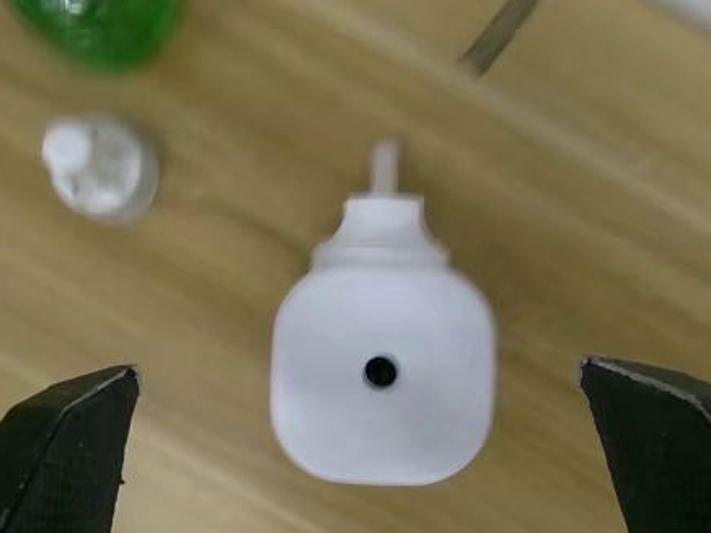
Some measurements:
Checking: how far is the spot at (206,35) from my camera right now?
I'd say 7.7 in.
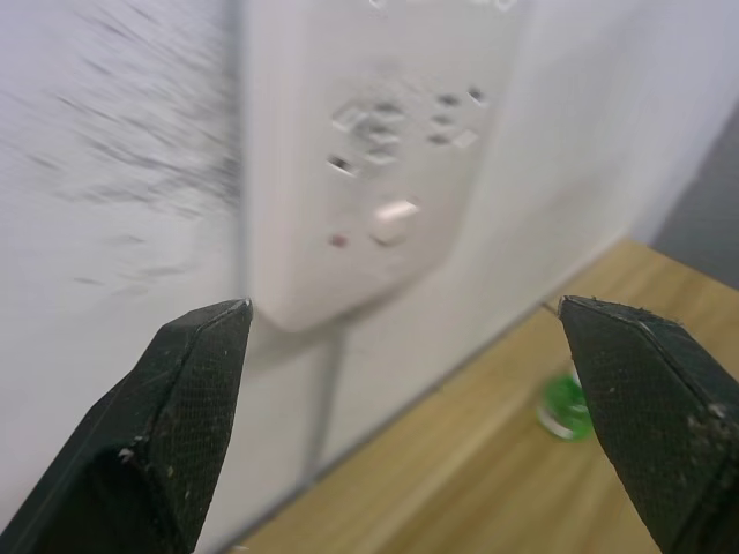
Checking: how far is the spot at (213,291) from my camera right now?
I'd say 5.6 in.
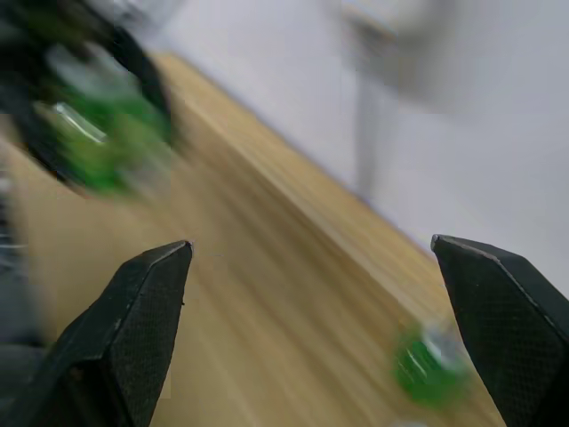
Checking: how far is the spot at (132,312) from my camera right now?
I'd say 2.5 in.
